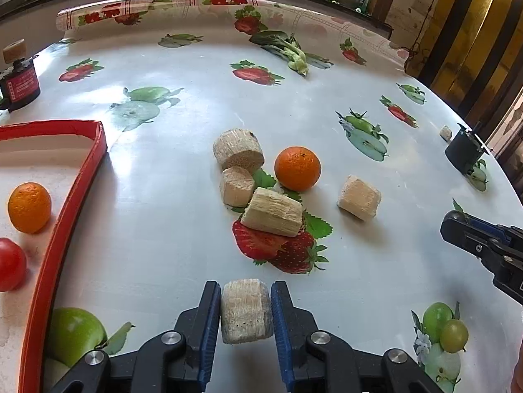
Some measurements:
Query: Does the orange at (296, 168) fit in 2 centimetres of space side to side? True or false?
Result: False
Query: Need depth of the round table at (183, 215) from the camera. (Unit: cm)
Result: Looks like 17.3 centimetres.
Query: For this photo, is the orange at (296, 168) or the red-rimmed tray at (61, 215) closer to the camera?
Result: Looks like the red-rimmed tray.
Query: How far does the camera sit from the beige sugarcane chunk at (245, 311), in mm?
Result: The camera is 106 millimetres from the beige sugarcane chunk at (245, 311).
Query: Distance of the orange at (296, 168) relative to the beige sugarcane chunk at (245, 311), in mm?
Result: 116 millimetres
